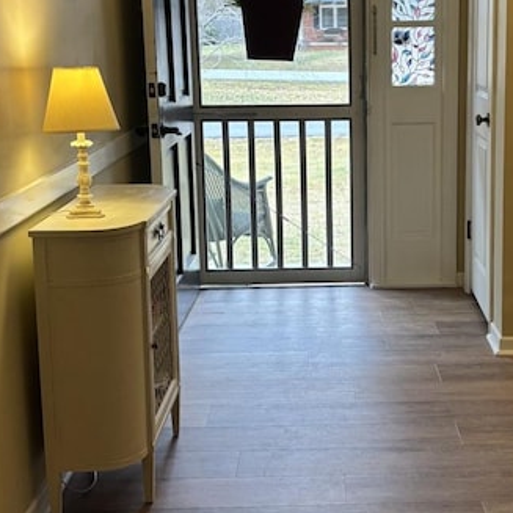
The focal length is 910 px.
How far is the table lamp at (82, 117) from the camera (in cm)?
235.9
